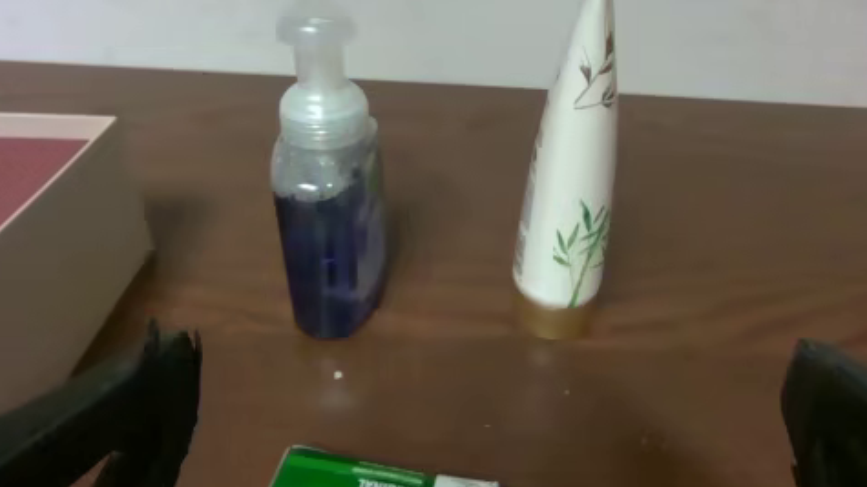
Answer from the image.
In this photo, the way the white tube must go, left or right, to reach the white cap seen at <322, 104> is left.
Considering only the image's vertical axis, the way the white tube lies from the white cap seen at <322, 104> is down.
